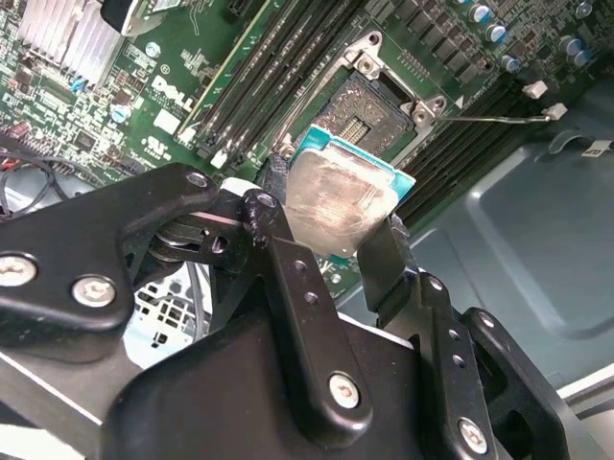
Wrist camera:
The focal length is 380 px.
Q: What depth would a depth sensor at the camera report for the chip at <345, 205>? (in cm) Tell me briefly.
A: 14.3 centimetres.
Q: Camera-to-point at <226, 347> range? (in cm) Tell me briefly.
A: 6.7 centimetres, roughly.
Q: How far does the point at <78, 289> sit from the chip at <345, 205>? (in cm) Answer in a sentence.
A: My estimate is 10.0 centimetres.
